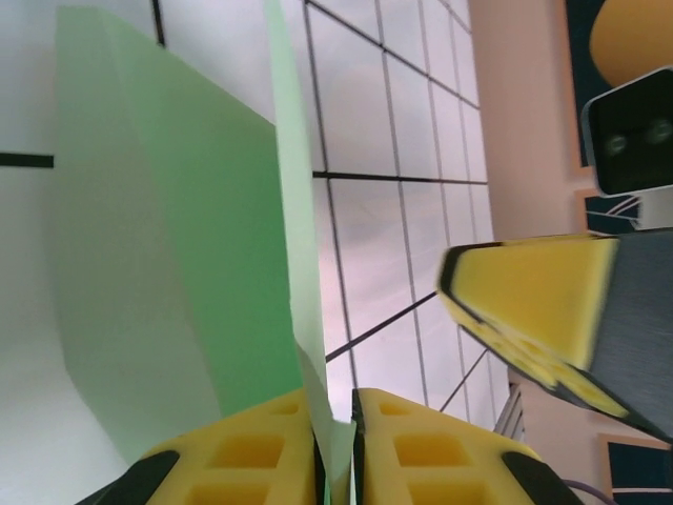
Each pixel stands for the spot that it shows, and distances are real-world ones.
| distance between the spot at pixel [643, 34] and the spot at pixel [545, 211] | 24.0 cm. |
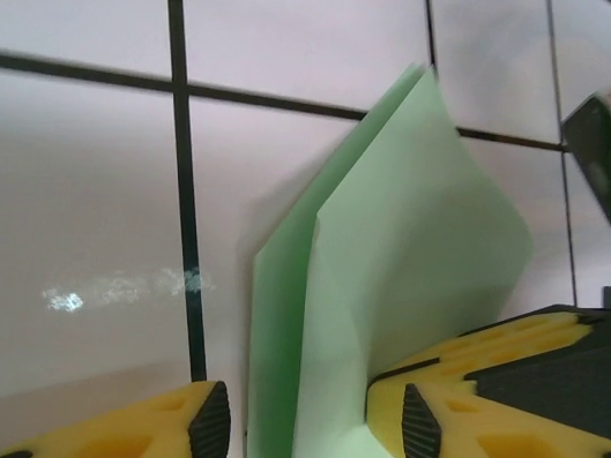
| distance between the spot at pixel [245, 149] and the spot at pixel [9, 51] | 5.5 cm. |
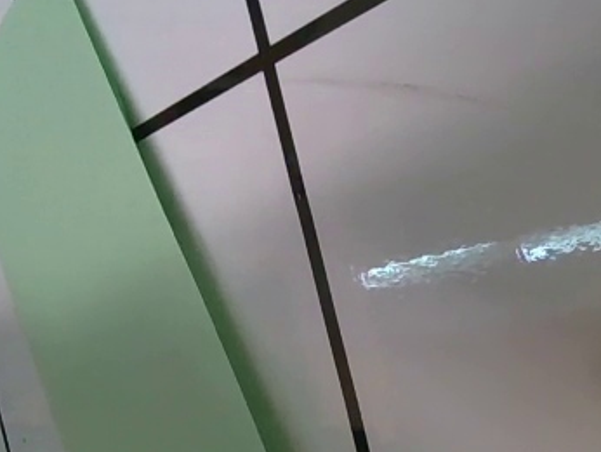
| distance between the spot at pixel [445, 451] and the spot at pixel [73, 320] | 13.3 cm. |
